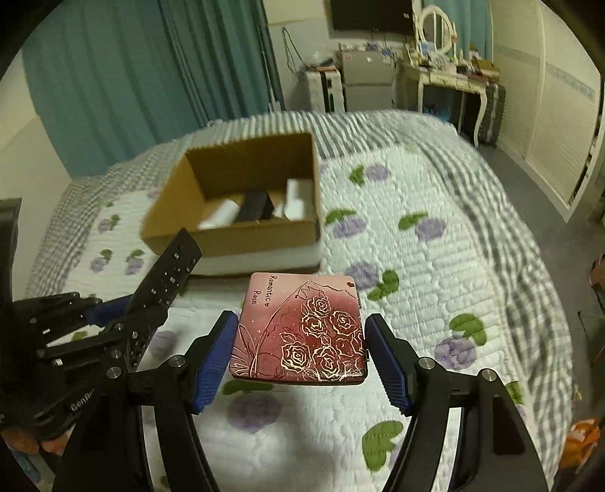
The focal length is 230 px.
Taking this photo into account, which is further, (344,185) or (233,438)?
(344,185)

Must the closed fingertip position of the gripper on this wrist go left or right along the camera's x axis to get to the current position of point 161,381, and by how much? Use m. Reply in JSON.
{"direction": "left", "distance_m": 0.048}

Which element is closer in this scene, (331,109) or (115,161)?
(115,161)

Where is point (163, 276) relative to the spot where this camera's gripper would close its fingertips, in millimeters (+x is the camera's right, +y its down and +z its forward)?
(-104, -20, 24)

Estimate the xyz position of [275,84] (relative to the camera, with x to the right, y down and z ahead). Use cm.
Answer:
(-24.9, -160.0, 176.3)

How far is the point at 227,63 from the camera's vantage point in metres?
1.558

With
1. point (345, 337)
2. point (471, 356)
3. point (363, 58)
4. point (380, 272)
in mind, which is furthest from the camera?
point (363, 58)

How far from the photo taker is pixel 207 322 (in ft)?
0.899

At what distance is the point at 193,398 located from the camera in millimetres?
59

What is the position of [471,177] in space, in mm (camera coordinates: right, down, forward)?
(284, -128, 299)

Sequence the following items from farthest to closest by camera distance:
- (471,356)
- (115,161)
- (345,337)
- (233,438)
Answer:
(115,161) > (471,356) > (233,438) > (345,337)

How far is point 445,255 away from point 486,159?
2086mm

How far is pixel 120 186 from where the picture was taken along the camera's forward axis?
50.0 cm

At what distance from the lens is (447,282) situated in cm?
23.0

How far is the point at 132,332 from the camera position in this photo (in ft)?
0.376

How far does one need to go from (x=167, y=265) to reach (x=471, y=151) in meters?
0.528

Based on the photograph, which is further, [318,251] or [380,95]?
[380,95]

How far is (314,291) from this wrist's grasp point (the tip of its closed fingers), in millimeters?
16

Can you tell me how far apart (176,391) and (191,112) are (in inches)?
100.29

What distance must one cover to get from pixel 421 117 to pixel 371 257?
49.9cm

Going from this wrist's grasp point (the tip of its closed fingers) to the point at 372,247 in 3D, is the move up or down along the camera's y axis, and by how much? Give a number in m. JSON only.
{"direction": "up", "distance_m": 0.045}

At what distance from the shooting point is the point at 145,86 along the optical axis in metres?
1.111

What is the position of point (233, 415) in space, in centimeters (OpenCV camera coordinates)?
(-6.1, 14.6, 16.8)

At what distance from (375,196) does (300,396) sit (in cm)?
30.2

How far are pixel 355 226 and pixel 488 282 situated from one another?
7.89 inches

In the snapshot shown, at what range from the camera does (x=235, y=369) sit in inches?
3.83

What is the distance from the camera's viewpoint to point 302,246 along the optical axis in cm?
25.6
